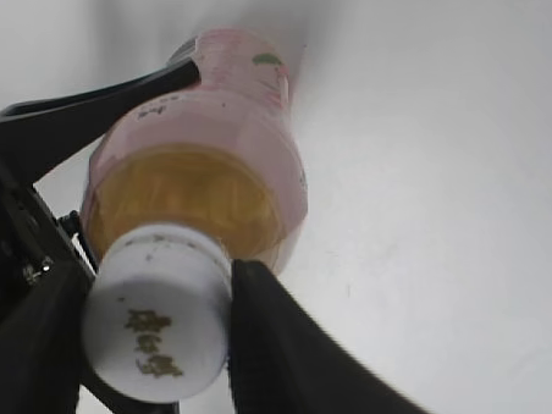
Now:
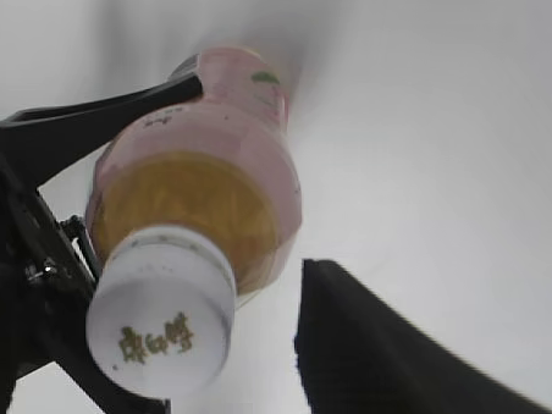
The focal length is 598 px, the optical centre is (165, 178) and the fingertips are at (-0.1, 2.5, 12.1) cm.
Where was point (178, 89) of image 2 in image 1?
[174, 76]
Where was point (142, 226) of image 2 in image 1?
[136, 224]
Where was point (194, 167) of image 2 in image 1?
[191, 160]
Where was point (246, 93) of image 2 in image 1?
[246, 77]
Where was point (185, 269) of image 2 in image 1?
[180, 270]
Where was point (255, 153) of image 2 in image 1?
[255, 141]
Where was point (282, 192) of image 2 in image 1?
[285, 181]
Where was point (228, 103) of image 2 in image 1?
[227, 88]
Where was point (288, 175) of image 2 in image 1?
[292, 162]
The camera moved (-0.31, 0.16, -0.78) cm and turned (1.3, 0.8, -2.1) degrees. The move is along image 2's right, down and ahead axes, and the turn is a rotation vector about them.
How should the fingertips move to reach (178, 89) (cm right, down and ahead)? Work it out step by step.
In image 1: (174, 76)
Lens distortion: small
Without the rotation = (174, 76) rotated by (-1.3, -0.8, 2.1) degrees = (169, 90)
Parallax in x = 169 - 178 = -9 px, too small to triangulate
Depth by eye ≈ 20.3 cm
Right of the camera = (x - centre x) × depth / focal length = (178 - 165) × 20.3 / 598 = 0.4 cm
Down from the camera = (y - centre y) × depth / focal length = (89 - 178) × 20.3 / 598 = -3.0 cm
Offset = (right, down, depth) - fingertips = (0.4, -3.0, 20.3) - (-0.1, 2.5, 12.1) = (0.5, -5.5, 8.2) cm
Between the fingers? no
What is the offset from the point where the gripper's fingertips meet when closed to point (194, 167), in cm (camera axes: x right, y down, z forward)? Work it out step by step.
In image 1: (191, 160)
Lens distortion: small
Without the rotation = (191, 160) rotated by (-1.3, -0.8, 2.1) degrees = (183, 174)
Parallax in x = 183 - 194 = -11 px
Pixels from centre = 183 - 165 = 18 px
Depth = (focal length × move right - pixels from centre × move ahead) / parallax = (598 × (-0.31) - 18 × (-0.78)) / (-11) = (-185.38 - (-14.04)) / (-11) = -171.34 / (-11) = 15.6 cm
Right of the camera = (x - centre x) × depth / focal length = (194 - 165) × 15.6 / 598 = 0.8 cm
Down from the camera = (y - centre y) × depth / focal length = (167 - 178) × 15.6 / 598 = -0.3 cm
Offset = (right, down, depth) - fingertips = (0.8, -0.3, 15.6) - (-0.1, 2.5, 12.1) = (0.9, -2.8, 3.5) cm
Between the fingers? no
